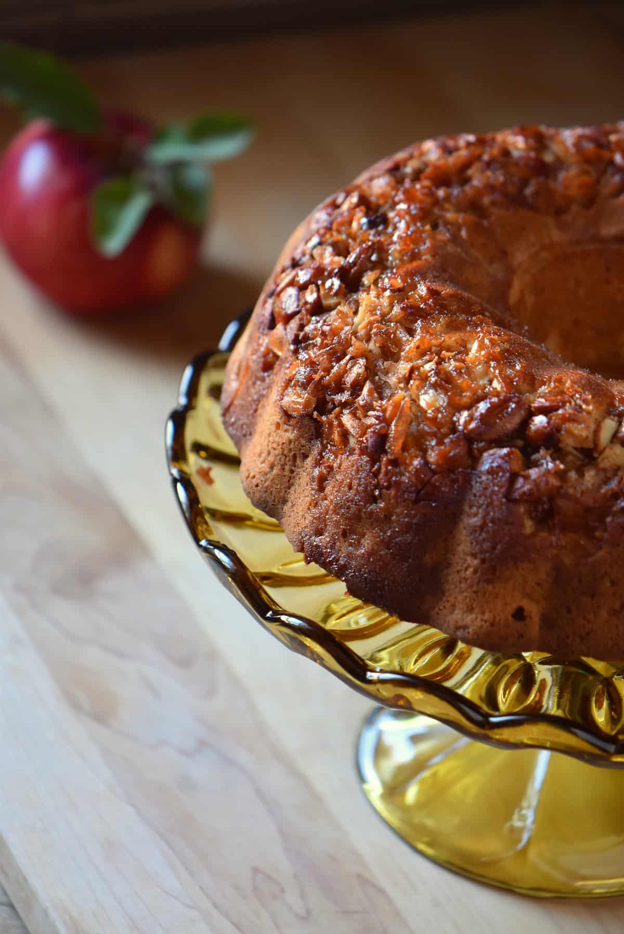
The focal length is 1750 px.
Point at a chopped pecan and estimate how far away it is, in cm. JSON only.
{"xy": [494, 417], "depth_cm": 45.7}
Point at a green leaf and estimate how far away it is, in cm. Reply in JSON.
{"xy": [202, 139], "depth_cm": 67.9}
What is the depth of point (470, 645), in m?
0.464
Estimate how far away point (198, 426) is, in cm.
51.7
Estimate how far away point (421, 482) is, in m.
0.459
